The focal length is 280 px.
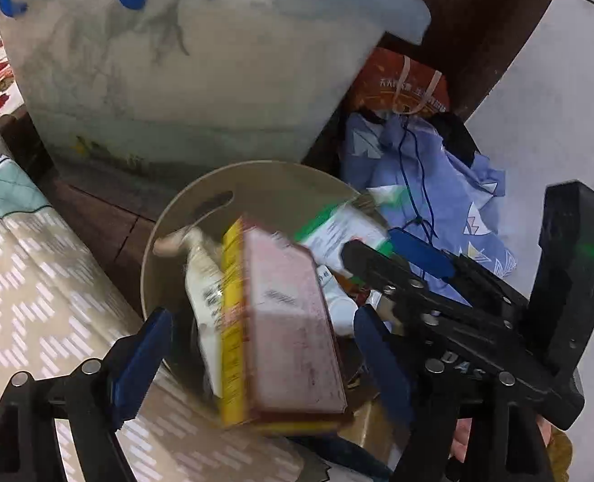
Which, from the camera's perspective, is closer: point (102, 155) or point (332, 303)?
point (332, 303)

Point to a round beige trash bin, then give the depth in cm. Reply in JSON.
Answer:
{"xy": [272, 180], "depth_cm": 24.7}

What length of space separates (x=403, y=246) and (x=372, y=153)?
15.50 inches

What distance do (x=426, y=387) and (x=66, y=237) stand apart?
24.1cm

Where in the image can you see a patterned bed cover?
(22, 298)

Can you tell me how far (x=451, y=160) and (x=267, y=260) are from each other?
0.60 m

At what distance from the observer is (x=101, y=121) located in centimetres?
20.7

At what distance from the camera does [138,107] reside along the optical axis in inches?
7.52

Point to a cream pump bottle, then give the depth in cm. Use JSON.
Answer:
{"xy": [199, 279], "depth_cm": 16.2}

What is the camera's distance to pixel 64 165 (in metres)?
0.30

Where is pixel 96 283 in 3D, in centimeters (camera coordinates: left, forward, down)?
(12.8, 14.4, 2.8)

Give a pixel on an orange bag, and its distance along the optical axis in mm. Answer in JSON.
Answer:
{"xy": [403, 81], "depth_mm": 725}

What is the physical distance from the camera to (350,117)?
60.2 cm

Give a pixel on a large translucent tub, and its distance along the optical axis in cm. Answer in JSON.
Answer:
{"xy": [190, 63], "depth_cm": 15.6}

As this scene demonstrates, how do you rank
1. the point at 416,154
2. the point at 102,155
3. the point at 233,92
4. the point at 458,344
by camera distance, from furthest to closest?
the point at 416,154
the point at 102,155
the point at 233,92
the point at 458,344

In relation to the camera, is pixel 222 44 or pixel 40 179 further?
pixel 40 179

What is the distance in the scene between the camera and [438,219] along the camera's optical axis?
0.51 m

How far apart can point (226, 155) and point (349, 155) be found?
367 millimetres

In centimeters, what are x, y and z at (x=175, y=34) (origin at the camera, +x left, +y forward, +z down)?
(7.7, 13.4, -13.9)

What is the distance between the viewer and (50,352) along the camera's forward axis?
10.2cm

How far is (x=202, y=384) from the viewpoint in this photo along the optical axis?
0.13 m

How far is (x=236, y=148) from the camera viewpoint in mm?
231
